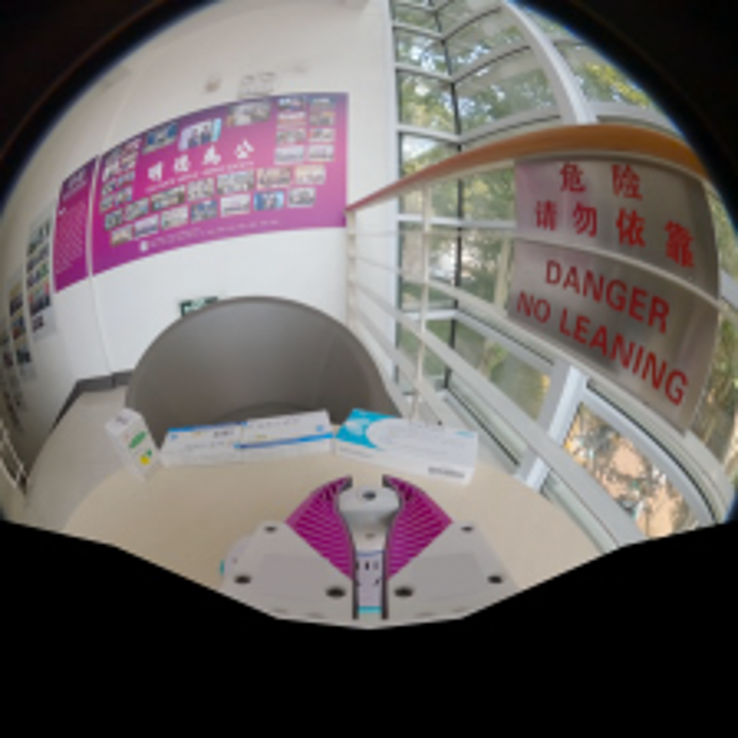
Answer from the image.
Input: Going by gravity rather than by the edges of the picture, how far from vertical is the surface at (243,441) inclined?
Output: 88 deg
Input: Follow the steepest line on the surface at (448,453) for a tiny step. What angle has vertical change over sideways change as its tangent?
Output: 4 deg
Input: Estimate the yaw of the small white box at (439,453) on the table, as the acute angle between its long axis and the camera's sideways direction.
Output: 20 deg
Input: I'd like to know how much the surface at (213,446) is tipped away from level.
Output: 3 deg
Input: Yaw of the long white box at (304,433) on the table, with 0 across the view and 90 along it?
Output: 15 deg
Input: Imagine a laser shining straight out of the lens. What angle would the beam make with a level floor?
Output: 26 deg
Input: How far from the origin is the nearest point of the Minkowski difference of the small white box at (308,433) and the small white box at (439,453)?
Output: 8 mm
